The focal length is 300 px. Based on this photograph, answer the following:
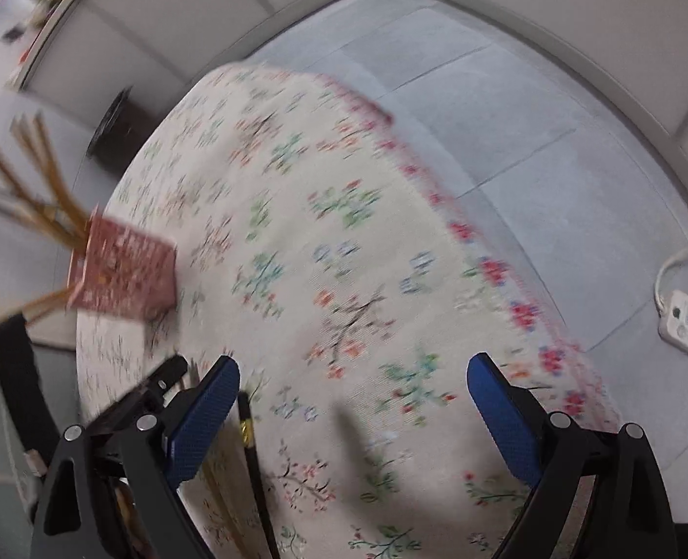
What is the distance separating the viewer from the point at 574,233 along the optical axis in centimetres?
34.3

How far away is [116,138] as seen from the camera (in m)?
0.684

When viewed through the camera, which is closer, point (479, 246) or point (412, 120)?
point (479, 246)

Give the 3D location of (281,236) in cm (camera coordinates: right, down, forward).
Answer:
(-4.5, -3.1, 21.2)

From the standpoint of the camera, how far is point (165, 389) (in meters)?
0.185

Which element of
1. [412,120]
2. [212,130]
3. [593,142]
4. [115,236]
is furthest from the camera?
[412,120]

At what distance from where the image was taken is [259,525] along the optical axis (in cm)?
16.7

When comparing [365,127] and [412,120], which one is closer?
[365,127]

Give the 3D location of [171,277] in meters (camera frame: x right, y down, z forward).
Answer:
(-0.170, -0.002, 0.261)

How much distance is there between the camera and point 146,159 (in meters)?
0.356

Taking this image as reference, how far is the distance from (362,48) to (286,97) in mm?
573

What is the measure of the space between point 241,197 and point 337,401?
18.2 cm

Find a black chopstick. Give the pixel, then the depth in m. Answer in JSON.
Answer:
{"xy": [257, 468], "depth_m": 0.179}

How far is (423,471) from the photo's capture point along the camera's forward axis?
0.444 ft

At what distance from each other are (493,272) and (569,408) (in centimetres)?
8.5

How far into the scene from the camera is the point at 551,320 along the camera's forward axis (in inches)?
5.24

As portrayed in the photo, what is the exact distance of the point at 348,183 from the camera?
0.192 meters

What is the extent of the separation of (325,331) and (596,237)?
41.9 centimetres
